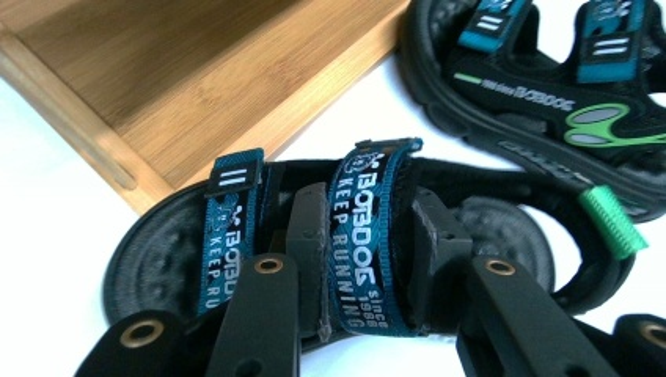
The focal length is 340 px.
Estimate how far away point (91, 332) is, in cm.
15.1
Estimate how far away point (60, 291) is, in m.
0.156
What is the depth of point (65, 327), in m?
0.150
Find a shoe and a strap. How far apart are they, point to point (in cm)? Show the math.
Shoe: pixel (341, 208), depth: about 9.1 cm
Strap: pixel (234, 181), depth: about 10.0 cm
Offset across the image: about 3.2 cm
Depth offset = 10.0 - 9.1 = 0.9 cm
Distance = sqrt(offset across the image^2 + depth offset^2) = sqrt(3.2^2 + 0.9^2) = 3.3 cm
